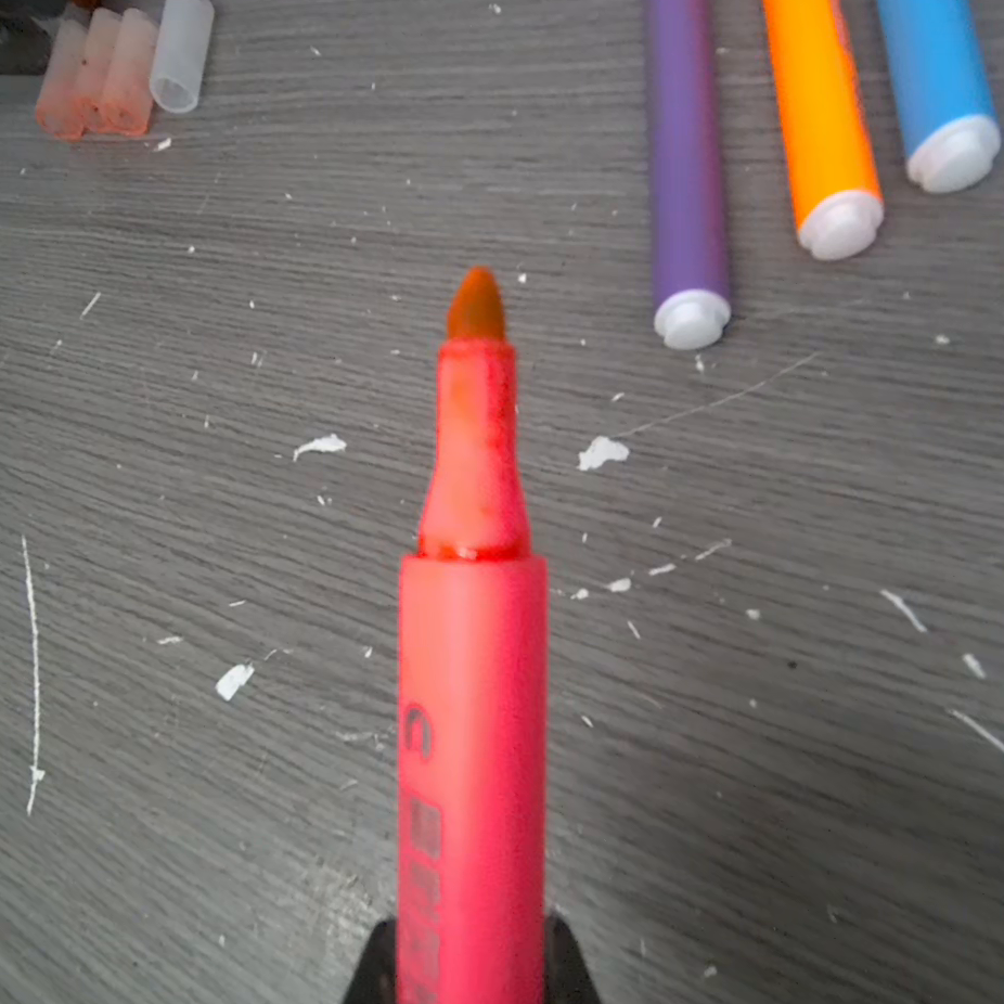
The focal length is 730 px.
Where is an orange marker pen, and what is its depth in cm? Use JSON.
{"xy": [474, 583], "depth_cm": 6.6}
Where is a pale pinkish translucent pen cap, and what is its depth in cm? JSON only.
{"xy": [127, 101], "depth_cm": 24.8}
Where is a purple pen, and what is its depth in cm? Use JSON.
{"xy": [691, 254], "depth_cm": 15.1}
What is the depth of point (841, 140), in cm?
14.4
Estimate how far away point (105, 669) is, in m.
0.202
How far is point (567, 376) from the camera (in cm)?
17.0
